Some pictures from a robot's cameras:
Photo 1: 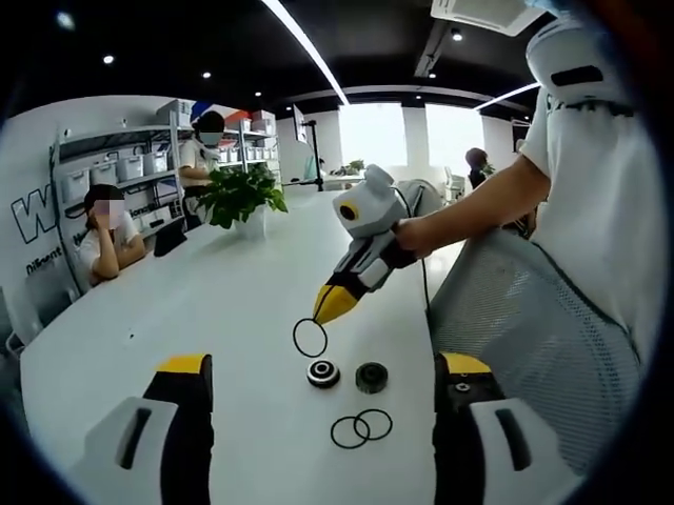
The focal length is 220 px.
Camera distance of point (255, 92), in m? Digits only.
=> 3.69
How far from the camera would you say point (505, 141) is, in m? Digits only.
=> 4.20
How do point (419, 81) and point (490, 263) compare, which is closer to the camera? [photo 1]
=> point (490, 263)
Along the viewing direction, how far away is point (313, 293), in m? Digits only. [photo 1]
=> 0.47
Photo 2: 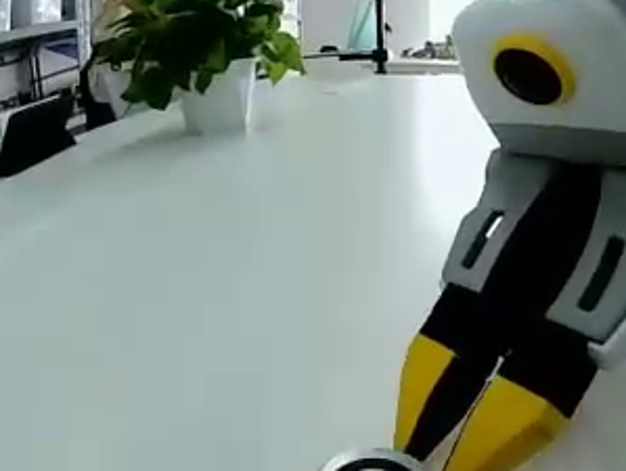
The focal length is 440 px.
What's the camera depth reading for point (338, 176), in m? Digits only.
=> 0.47
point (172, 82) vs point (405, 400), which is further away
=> point (172, 82)
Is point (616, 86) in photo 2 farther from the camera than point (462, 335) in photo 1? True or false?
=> false
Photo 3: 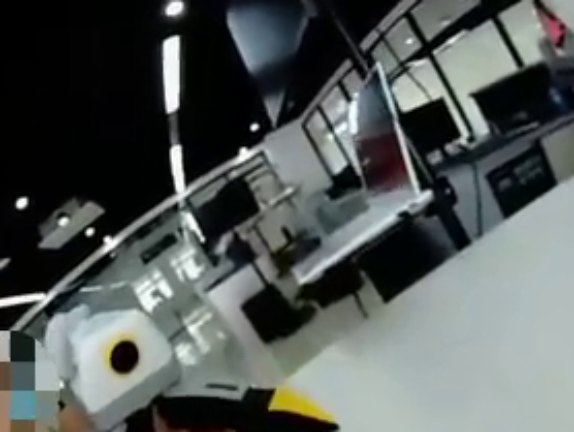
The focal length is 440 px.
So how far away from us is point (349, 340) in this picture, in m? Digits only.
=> 0.61
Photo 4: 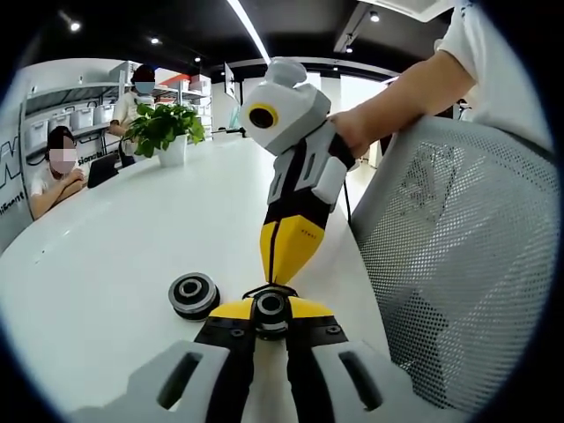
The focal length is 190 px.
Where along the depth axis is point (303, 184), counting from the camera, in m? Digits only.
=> 0.13
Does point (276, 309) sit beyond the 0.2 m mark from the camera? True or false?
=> false
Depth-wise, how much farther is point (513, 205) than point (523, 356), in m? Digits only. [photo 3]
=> 1.76
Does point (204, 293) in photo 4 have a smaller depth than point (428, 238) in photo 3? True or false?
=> true
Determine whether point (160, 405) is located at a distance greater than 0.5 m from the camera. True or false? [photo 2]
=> false
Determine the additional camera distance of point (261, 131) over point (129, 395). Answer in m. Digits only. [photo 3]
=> 5.37
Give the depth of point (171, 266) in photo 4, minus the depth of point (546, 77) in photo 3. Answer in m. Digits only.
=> -2.54
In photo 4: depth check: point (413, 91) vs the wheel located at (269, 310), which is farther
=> point (413, 91)
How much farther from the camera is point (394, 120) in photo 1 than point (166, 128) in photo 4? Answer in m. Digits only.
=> 4.22
